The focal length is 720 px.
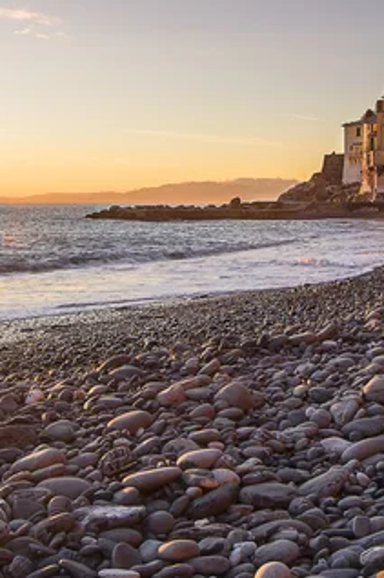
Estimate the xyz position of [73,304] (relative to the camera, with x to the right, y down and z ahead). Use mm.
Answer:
(-2194, 257, 13847)

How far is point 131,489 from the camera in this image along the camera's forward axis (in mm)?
3828

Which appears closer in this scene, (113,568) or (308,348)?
(113,568)

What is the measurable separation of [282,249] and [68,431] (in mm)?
23835

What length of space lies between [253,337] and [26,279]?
12.3 metres

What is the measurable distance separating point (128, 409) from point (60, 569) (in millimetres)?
2155

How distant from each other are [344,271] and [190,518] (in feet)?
49.8

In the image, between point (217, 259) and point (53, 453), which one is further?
point (217, 259)

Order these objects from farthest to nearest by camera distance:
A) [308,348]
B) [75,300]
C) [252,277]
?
[252,277], [75,300], [308,348]

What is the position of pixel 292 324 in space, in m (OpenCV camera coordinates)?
(1.25, 0.44, 9.00)

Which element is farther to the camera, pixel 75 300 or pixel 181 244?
pixel 181 244

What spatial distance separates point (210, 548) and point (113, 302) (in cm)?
1070

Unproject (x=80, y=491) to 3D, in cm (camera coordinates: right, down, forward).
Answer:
(-56, 103, 394)

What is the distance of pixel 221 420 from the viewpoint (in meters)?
4.89

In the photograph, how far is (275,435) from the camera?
4602 millimetres

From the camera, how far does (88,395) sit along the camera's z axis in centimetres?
588

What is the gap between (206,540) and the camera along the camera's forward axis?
11.1ft

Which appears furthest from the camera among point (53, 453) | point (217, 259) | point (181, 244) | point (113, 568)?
point (181, 244)

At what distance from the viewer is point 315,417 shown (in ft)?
15.7

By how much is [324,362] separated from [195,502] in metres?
2.88

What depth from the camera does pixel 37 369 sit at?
7462 millimetres

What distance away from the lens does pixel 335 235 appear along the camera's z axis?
38.7 metres

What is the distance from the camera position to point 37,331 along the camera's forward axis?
10.5 meters
